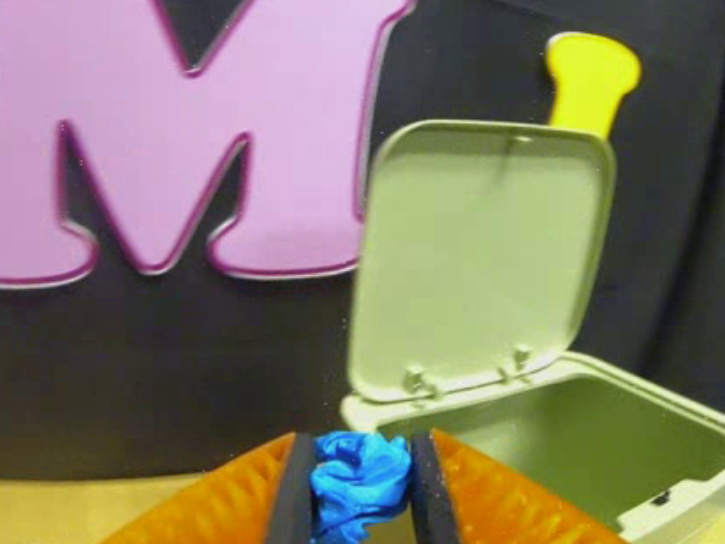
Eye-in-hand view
[request] How far from the point at (308, 356) is the blue crumpled paper at pixel (359, 485)?
[reply] about 390 mm
[request] How far is the blue crumpled paper at pixel (359, 485) from me, looking through this camera?
[reply] about 129 mm
[request] From where the camera is, is the point at (308, 356) the more distant one compared to the pale green bin at pixel (579, 446)? Reply YES or NO.
[reply] YES
[request] Pick the farther one: the point at (551, 308) or the point at (182, 354).
[reply] the point at (182, 354)
[request] So how far away from us is the point at (505, 416) in this picture?
[reply] about 404 mm
[request] I'm wondering how far the point at (27, 326) is from the pale green bin at pixel (579, 446).
[reply] about 439 mm
[request] What distance is the point at (27, 326) from the camera at?
[reply] about 386 mm
[request] What's the camera depth reading for the point at (145, 215)?
[reply] about 388 mm
